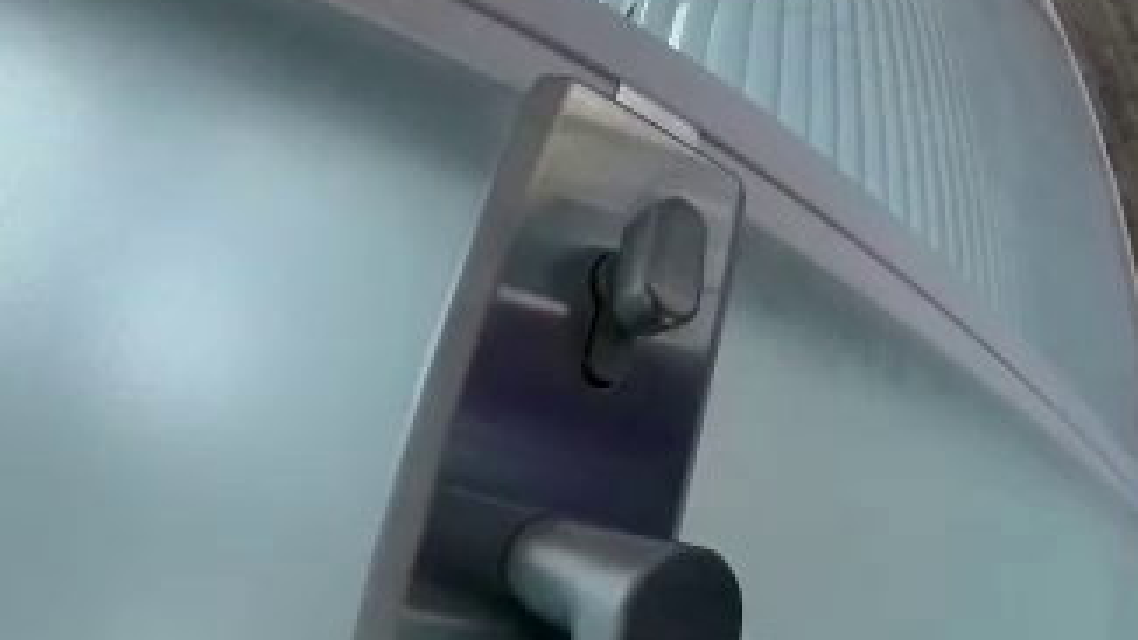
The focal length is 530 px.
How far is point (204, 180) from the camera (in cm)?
12.6
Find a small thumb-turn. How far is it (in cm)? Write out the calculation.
Position in the image: (660, 281)
Edge pixels: (651, 204), (651, 333)
Span in the image = 333 − 204 = 129 px
True span ≈ 2.8 cm
Distance = focal length × true span / span in the image = 530 × 2.8 / 129 = 11.5 cm
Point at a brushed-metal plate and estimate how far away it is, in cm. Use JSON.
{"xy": [526, 372], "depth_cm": 11.2}
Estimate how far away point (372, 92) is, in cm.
15.1
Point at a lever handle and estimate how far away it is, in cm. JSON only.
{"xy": [618, 592], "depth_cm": 8.3}
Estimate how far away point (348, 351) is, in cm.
14.3
